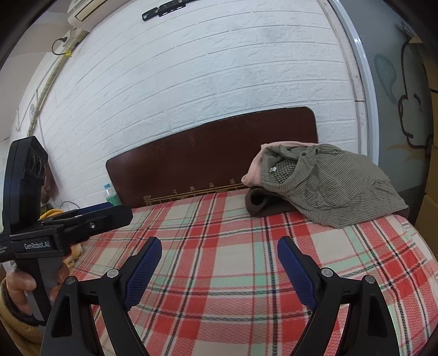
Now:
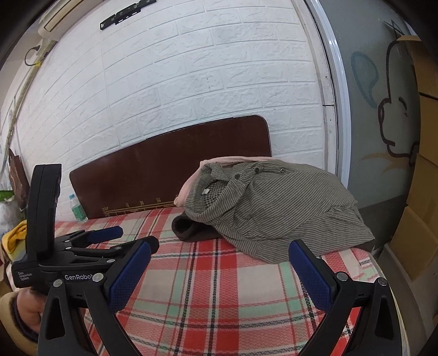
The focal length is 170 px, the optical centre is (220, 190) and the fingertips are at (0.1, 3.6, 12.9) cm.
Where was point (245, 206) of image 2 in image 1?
[313, 179]
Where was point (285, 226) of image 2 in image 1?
[345, 195]
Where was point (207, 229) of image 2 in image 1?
[277, 203]
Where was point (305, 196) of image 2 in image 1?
[356, 171]
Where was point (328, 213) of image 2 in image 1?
[375, 185]
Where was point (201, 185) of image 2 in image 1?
[270, 164]
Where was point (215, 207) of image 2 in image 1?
[293, 178]
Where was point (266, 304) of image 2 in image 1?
[343, 259]
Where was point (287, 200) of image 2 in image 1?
[345, 174]
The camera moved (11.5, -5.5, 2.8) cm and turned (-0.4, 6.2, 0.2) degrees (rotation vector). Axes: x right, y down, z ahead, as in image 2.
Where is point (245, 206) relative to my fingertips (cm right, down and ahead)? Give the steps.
Same point in image 1: (313, 179)
Lens distortion: too large to triangulate
Depth ≈ 32.2 cm
Right of the camera = (x − centre x) × depth / focal length = (245 − 220) × 32.2 / 170 = 4.7 cm
Down from the camera = (y − centre y) × depth / focal length = (206 − 190) × 32.2 / 170 = 3.0 cm
Offset = (right, down, depth) − fingertips = (4.7, 3.0, 32.2) − (0.1, 3.6, 12.9) = (4.6, -0.6, 19.3) cm
Between the fingers? no
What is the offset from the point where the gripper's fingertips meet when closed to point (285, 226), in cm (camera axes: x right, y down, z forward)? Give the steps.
Same point in image 1: (345, 195)
Lens distortion: too large to triangulate
Depth ≈ 29.4 cm
Right of the camera ≈ 12.1 cm
Down from the camera ≈ 6.6 cm
Offset = (right, down, depth) − fingertips = (12.1, 6.6, 29.4) − (0.1, 3.6, 12.9) = (12.0, 3.0, 16.5) cm
Between the fingers? no
